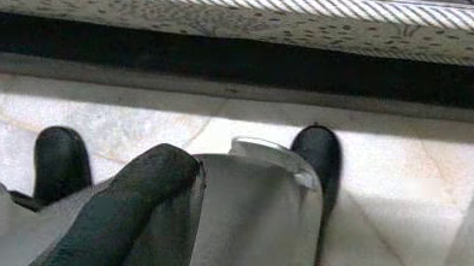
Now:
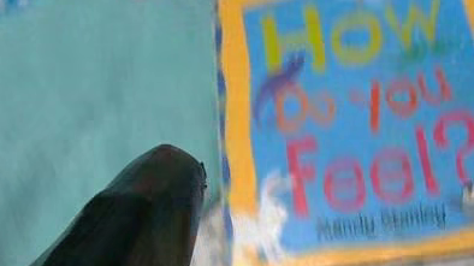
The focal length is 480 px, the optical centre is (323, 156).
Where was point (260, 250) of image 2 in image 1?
out of view
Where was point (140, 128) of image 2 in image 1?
out of view
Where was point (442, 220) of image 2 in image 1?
out of view
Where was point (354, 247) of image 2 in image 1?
out of view
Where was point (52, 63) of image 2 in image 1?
out of view
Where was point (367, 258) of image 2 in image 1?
out of view
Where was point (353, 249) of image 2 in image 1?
out of view
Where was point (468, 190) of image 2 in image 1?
out of view
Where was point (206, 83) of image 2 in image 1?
out of view
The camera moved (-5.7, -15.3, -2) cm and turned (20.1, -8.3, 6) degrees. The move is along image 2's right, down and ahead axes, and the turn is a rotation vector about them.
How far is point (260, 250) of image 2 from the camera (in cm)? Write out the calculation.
Match in image 1: out of view, so can't triangulate
Depth: about 27.5 cm
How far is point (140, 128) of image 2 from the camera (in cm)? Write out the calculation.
Match in image 1: out of view, so can't triangulate
Depth: about 31.8 cm
